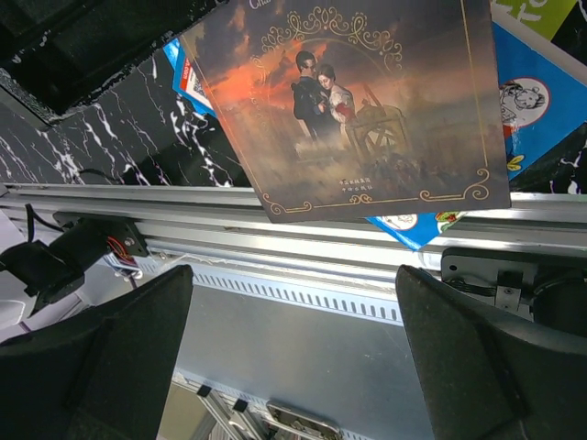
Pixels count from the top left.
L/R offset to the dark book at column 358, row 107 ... right by 0.031 m
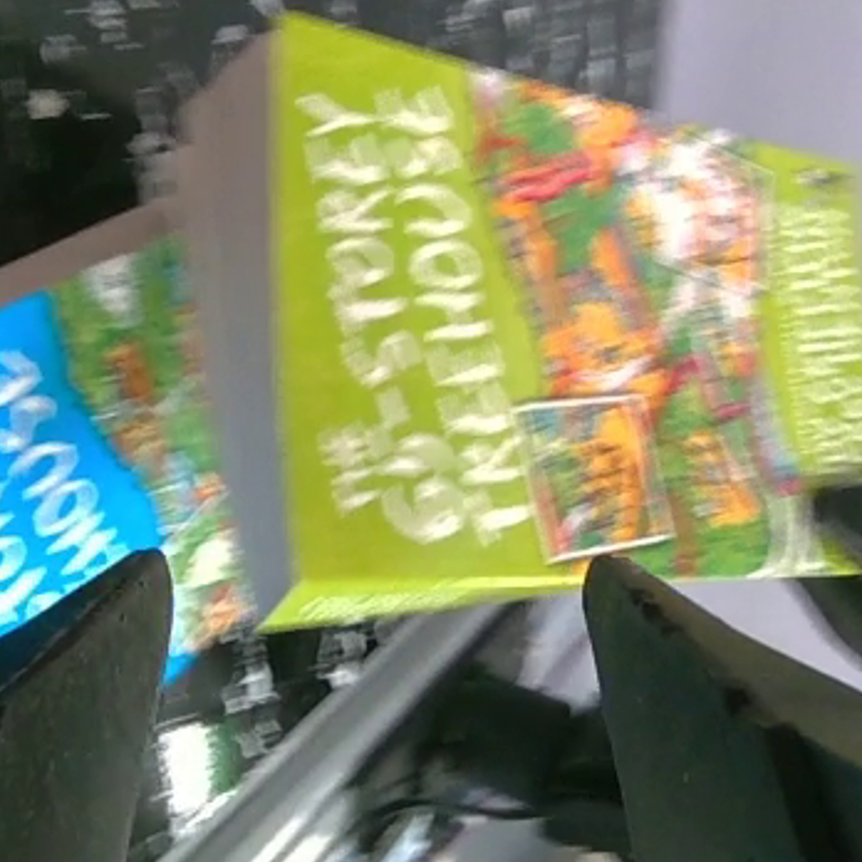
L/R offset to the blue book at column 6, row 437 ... left by 0.086 m
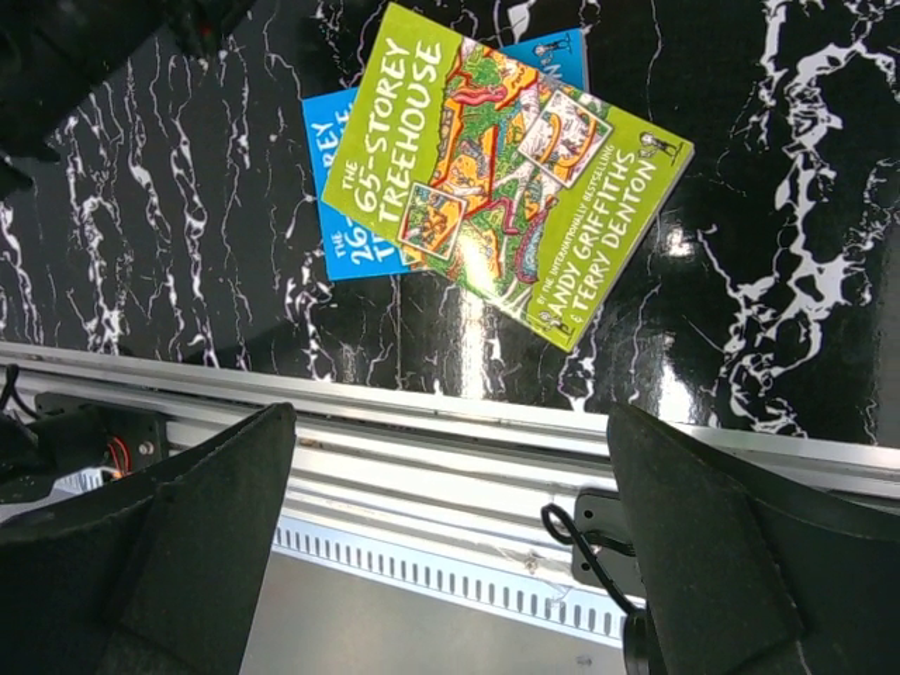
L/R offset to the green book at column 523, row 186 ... right by 0.042 m
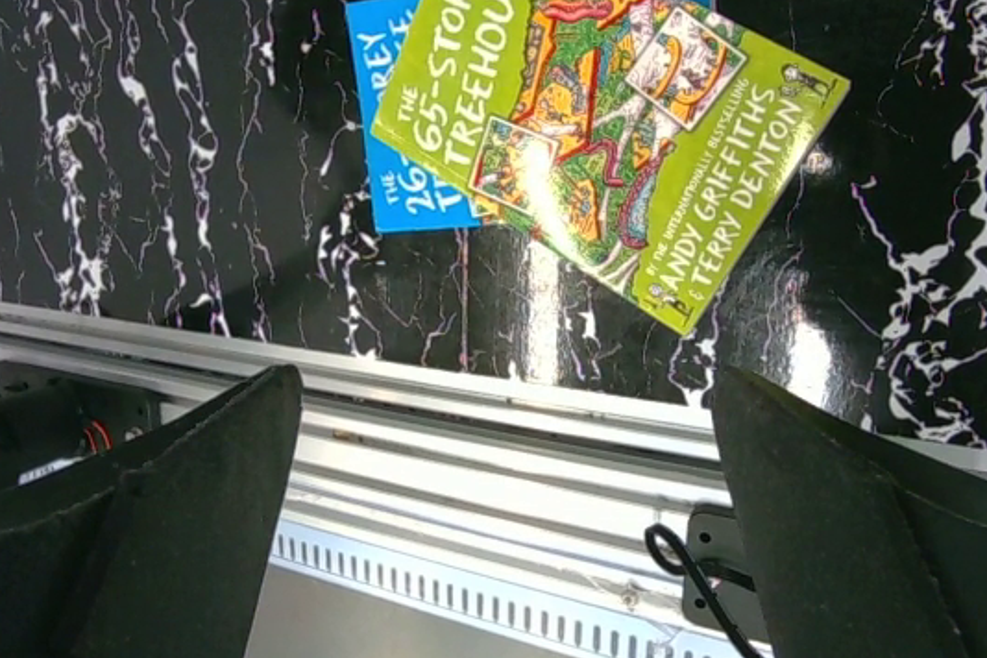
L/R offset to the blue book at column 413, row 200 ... left by 0.053 m
